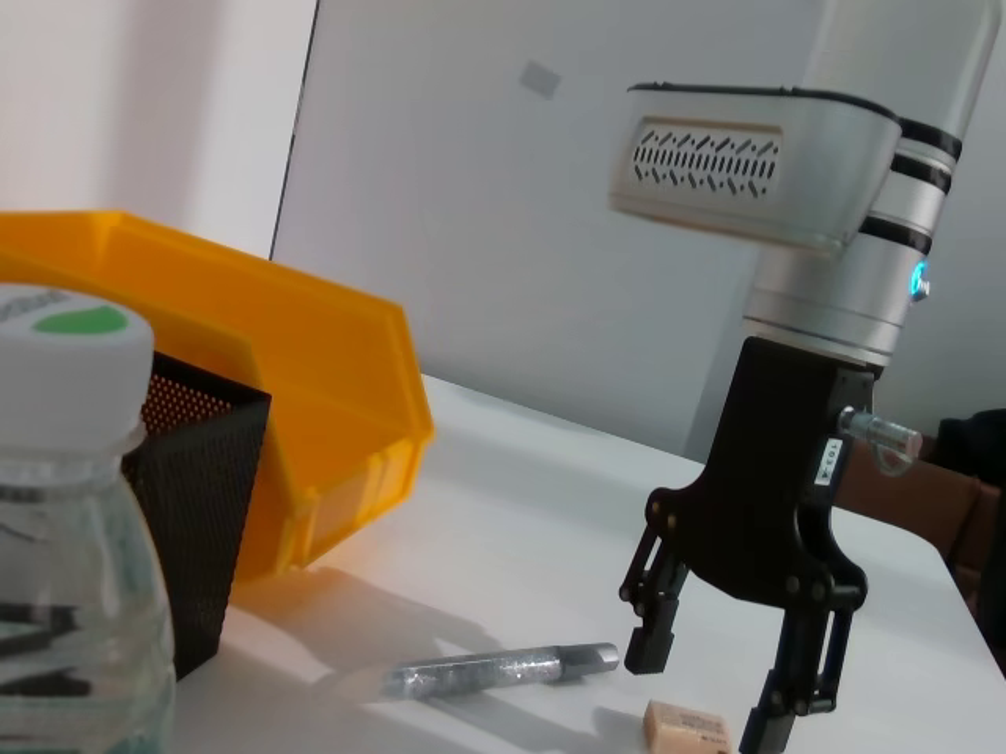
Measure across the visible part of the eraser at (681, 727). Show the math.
Actual size ~ 3.5 cm
Edge pixels: (643, 727), (726, 727)
Apparent size = 726 - 643 = 83 px
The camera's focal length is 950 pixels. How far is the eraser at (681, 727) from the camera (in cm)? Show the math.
Depth = focal length * actual size / apparent size = 950 * 3.5 / 83 = 40.1 cm
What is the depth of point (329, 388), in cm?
49.7
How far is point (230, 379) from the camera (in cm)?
36.8
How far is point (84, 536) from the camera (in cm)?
15.2
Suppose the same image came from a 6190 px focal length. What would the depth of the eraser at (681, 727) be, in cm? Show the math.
Depth = focal length * actual size / apparent size = 6190 * 3.5 / 83 = 261.0 cm
